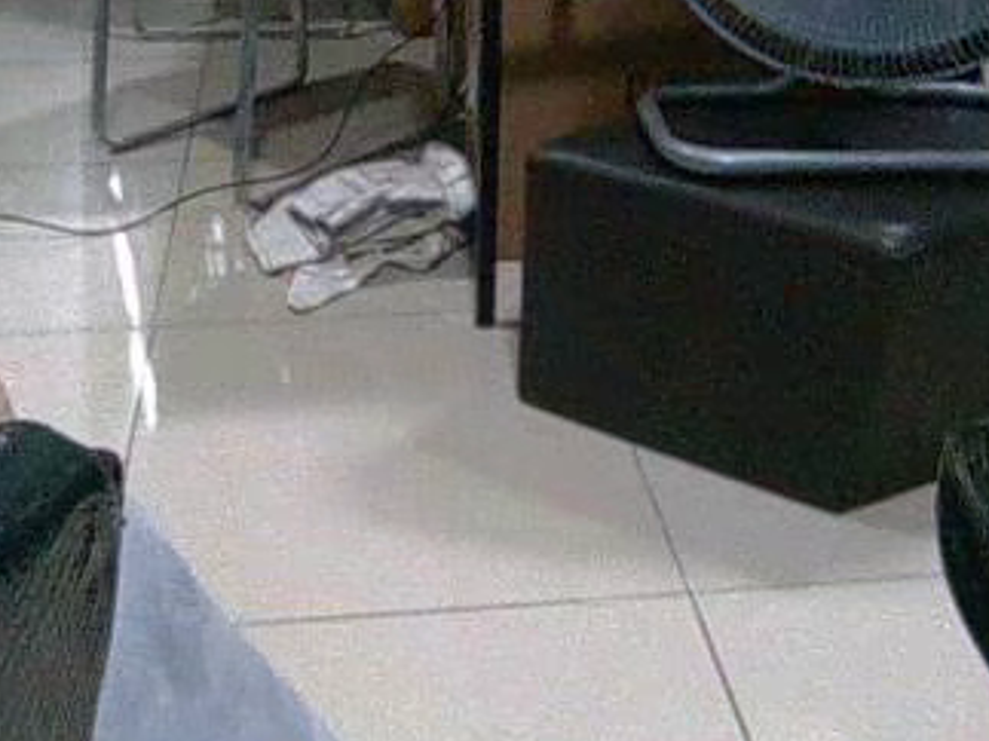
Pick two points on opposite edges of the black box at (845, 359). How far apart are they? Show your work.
True size: about 30.0 cm
Endpoints: (843, 507), (849, 182)
Apparent size = sqrt((849 - 843)^2 + (507 - 182)^2) = 325 px
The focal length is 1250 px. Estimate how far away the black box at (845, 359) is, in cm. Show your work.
Distance = focal length * true size / apparent size = 1250 * 30.0 / 325 = 115.4 cm
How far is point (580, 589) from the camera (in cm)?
109.3
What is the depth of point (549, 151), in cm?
117.5
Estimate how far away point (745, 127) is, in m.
1.163
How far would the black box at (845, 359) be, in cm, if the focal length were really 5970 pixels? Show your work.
Distance = focal length * true size / apparent size = 5970 * 30.0 / 325 = 551.1 cm
